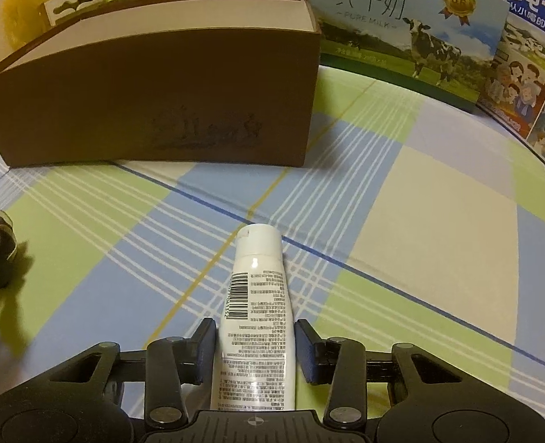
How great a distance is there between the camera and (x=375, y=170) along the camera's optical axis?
10.39 inches

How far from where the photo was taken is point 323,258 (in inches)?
7.90

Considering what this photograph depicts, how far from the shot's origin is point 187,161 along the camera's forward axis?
0.259 meters

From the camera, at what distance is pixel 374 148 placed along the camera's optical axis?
11.29 inches

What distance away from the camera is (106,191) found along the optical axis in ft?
0.774

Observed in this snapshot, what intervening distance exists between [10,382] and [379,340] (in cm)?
23.9

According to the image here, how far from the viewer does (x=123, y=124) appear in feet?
0.746

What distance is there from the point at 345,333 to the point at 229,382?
81 mm

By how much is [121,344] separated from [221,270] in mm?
78

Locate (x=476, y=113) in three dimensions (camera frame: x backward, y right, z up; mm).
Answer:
(-386, 323, 179)

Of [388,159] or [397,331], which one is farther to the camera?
[388,159]

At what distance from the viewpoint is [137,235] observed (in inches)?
8.13

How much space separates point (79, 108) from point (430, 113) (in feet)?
1.322

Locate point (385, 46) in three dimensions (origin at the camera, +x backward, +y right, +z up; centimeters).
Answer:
(-36.5, 16.2, 25.1)

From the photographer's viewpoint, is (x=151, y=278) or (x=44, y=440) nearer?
(x=44, y=440)

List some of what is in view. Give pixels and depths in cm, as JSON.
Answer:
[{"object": "white tube", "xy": [256, 318], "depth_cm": 12.9}]

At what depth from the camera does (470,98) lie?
0.361 m

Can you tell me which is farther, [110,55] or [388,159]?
[388,159]
